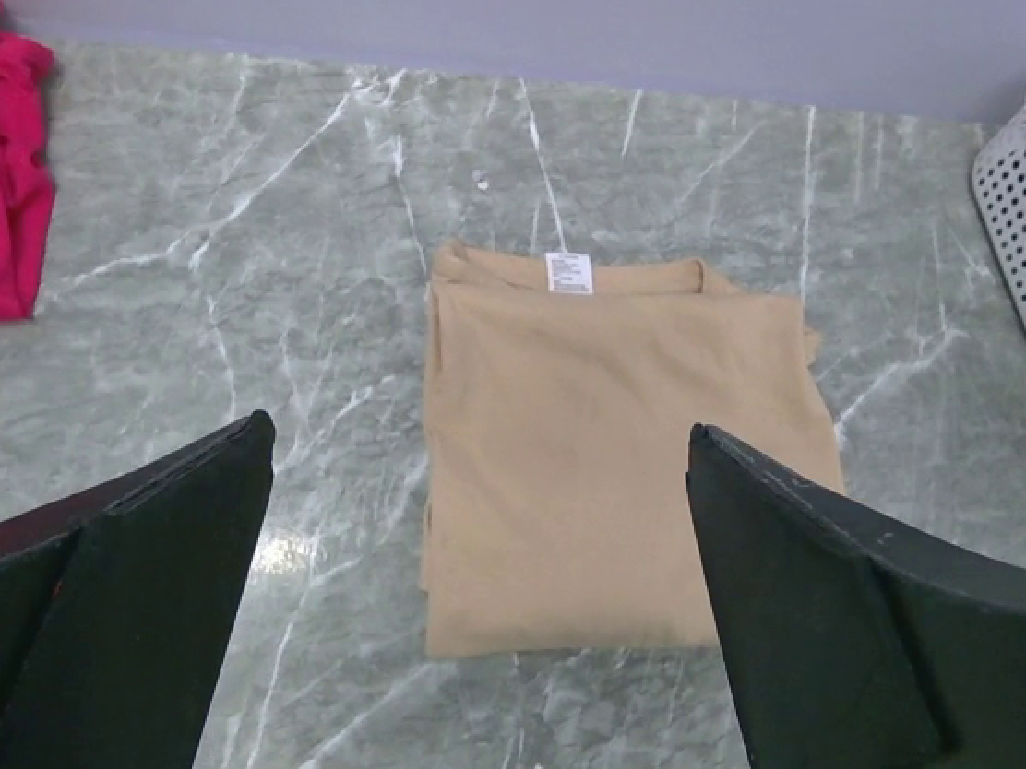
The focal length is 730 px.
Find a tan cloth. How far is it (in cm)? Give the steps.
Location: (565, 401)
Edges: (629, 646), (636, 266)
Apparent size = sqrt((636 - 629)^2 + (646 - 266)^2) = 380 px
Physical size ≈ 23.9 cm
Depth = focal length * physical size / apparent size = 730 * 23.9 / 380 = 45.9 cm
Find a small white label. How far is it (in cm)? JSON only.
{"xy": [569, 272], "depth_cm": 47.7}
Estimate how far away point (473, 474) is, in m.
0.403
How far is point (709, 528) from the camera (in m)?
0.134
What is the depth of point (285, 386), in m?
0.421
